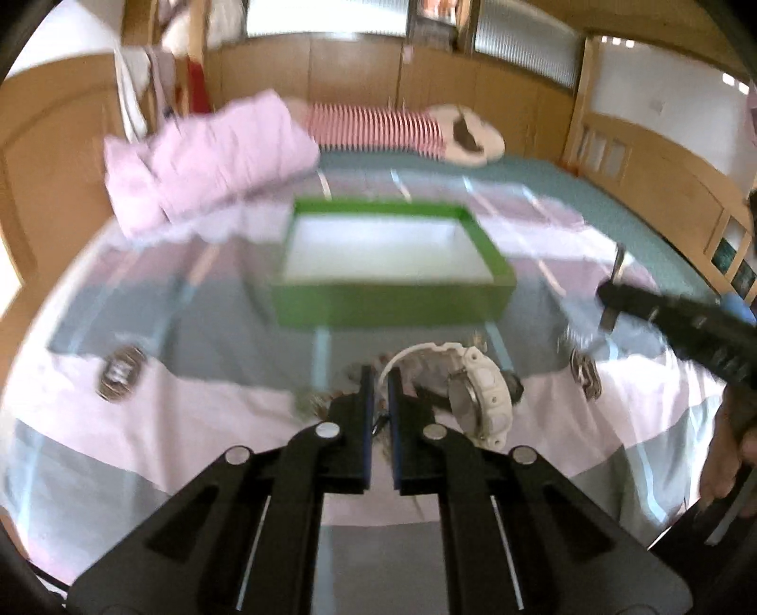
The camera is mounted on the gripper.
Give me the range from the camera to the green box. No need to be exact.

0.30 metres

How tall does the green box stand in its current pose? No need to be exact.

0.06 metres

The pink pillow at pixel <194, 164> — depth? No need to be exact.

0.49 metres

